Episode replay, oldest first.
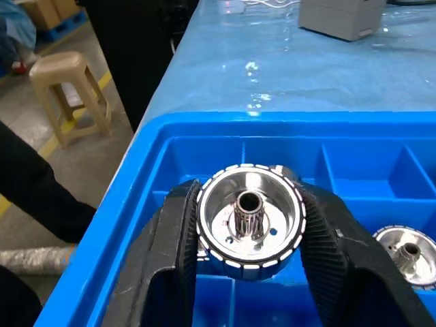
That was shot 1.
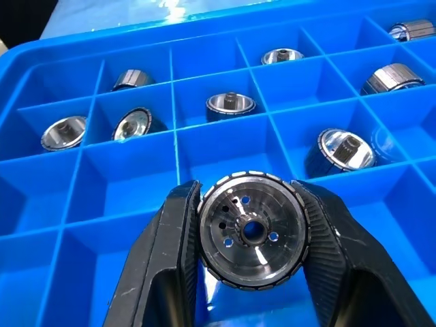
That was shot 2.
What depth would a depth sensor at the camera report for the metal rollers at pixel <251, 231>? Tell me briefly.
Looks like 3.3 inches.
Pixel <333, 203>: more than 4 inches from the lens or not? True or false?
false
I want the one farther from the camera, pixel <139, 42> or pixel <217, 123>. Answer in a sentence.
My answer is pixel <139, 42>.
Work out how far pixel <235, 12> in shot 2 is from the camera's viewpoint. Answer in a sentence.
It's about 7.2 inches away.
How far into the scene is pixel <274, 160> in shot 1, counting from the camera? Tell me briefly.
Around 7.5 inches.
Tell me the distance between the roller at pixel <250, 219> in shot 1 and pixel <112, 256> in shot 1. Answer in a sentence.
That's roughly 3.0 inches.
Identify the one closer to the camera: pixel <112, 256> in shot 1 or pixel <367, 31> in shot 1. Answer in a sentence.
Pixel <112, 256> in shot 1 sits closer.
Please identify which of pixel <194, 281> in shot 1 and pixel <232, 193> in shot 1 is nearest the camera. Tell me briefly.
pixel <194, 281> in shot 1
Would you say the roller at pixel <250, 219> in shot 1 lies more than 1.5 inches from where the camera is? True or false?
true
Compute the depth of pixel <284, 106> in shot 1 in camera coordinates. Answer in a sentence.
I'd say 11.1 inches.
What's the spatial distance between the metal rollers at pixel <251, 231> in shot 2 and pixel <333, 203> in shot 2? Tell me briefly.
Approximately 1.0 inches.
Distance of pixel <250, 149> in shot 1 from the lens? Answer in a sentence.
The depth is 7.3 inches.
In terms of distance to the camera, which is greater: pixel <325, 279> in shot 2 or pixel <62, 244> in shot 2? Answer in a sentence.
Pixel <62, 244> in shot 2, it's more distant.
